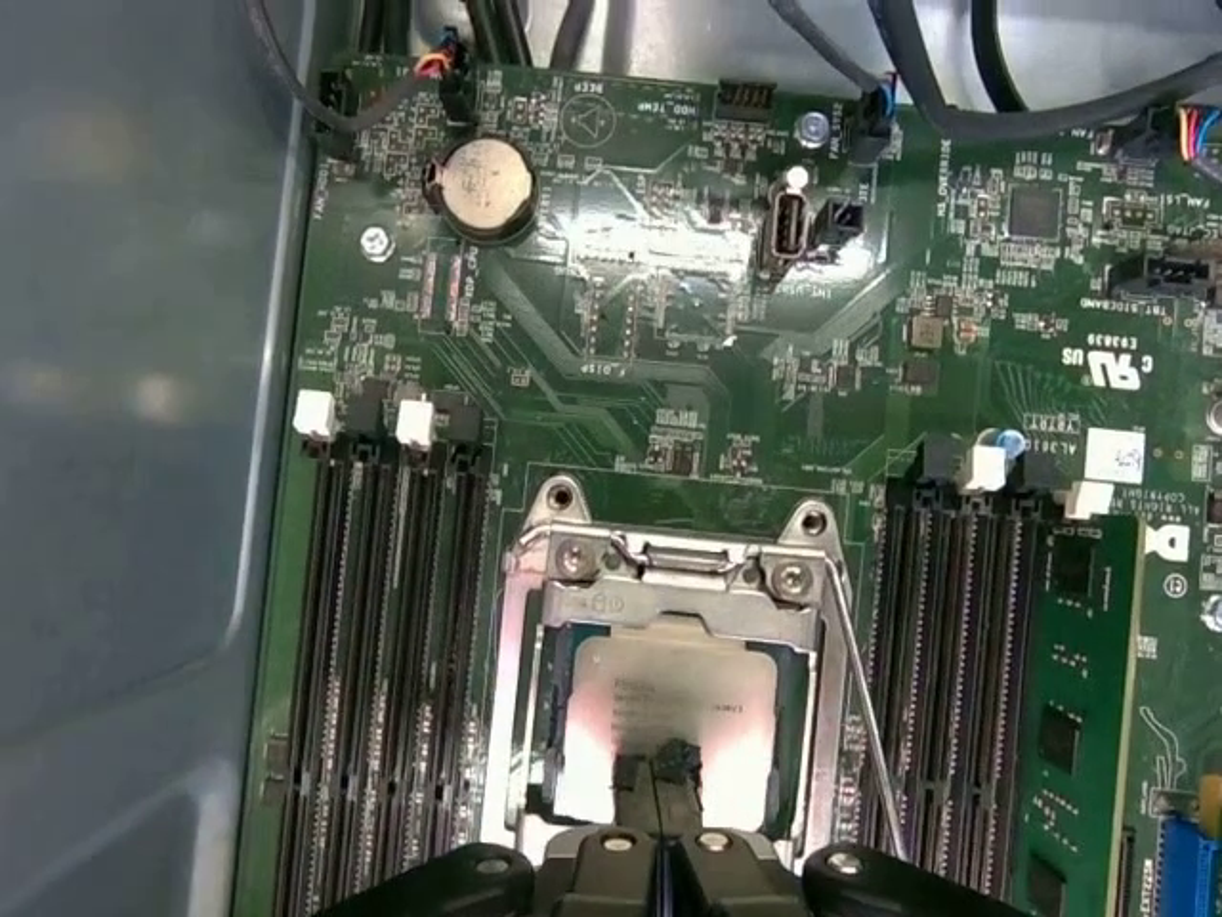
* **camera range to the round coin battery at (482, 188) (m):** 0.165
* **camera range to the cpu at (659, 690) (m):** 0.160
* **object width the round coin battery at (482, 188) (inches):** 0.9
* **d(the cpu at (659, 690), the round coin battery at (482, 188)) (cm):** 11.5
